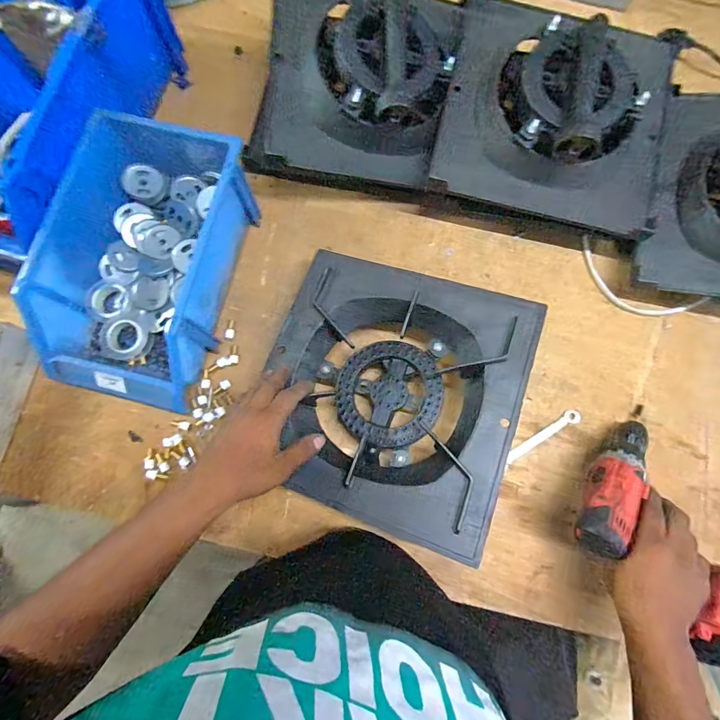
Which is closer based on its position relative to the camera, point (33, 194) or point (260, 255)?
point (33, 194)

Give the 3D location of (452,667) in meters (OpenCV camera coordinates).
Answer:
(0.063, 0.209, 0.269)

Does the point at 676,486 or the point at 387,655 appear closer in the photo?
the point at 387,655

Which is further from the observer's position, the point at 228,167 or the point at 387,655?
the point at 228,167

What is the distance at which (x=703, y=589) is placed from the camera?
1.358ft

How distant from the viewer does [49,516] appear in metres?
1.274

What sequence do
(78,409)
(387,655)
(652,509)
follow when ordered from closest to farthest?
(387,655)
(652,509)
(78,409)

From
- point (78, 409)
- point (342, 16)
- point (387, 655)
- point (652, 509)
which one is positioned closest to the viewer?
point (387, 655)

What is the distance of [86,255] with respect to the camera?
1.668ft

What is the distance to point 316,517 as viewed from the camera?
52.6cm

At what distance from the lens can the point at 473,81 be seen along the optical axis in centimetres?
52.9

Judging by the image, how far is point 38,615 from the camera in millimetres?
283

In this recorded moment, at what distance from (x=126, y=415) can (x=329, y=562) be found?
0.339 meters

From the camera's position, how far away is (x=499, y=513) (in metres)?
0.521

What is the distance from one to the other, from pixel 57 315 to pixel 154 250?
0.149m

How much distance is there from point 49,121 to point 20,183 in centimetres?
7.9

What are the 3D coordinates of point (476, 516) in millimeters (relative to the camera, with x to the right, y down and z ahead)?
(117, 157, 398)

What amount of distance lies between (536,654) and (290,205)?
69.0 centimetres

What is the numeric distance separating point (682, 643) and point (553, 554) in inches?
5.51

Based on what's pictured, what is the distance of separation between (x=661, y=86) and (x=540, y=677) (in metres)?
0.784

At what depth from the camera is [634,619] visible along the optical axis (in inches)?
15.59

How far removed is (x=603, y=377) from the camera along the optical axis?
556 millimetres

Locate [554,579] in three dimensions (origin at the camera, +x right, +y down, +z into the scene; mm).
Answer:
(244, 276, 500)
